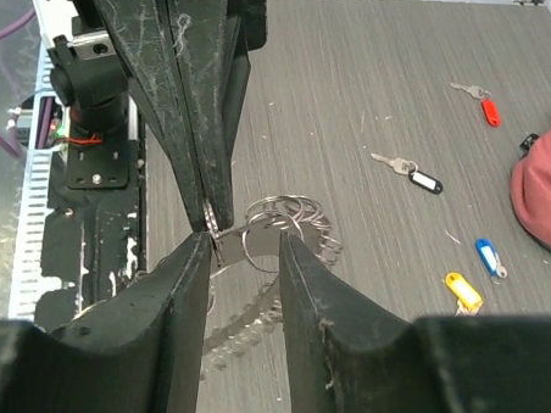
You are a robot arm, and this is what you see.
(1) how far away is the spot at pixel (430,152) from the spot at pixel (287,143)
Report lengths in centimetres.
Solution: 20.1
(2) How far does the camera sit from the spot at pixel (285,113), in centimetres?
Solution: 64.7
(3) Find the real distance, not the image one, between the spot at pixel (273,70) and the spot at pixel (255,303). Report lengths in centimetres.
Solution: 33.7
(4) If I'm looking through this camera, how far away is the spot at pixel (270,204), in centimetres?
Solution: 57.8
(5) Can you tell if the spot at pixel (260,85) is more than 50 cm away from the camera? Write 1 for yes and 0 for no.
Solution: 1
